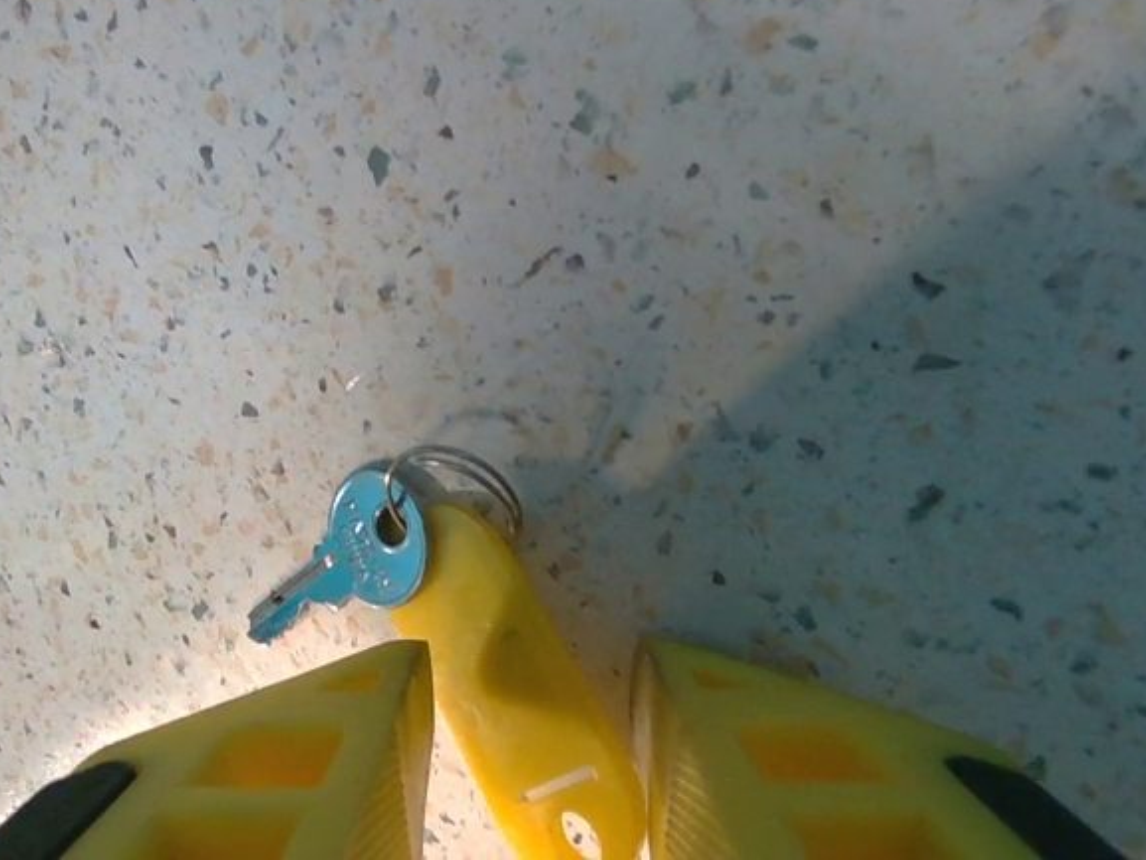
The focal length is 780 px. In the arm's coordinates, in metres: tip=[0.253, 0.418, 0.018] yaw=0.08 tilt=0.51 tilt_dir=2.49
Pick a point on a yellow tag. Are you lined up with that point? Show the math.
Yellow tag: pixel (479, 602)
Going straight down, the gripper lands at: (533, 680)
Offset right in the picture ≈ -0.006 m
Offset up in the picture ≈ 0.010 m
Picture right, in the arm's axes = (cos(yaw), sin(yaw)) = (cos(0.08), sin(0.08)) = (0.997, 0.080)
Picture up, in the arm's axes = (-sin(yaw), cos(yaw)) = (-0.080, 0.997)
Move = offset right × picture right + offset up × picture up = -0.006 × (0.997, 0.080) + 0.010 × (-0.080, 0.997) = (-0.007, 0.009) m
Goal = tip + move = (0.253, 0.418) + (-0.007, 0.009) = (0.246, 0.427) m
Length of the move = √((-0.007)² + 0.009²) = 0.011 m
Lined up (within 0.02 m)? 0.011 < 0.02, so yes
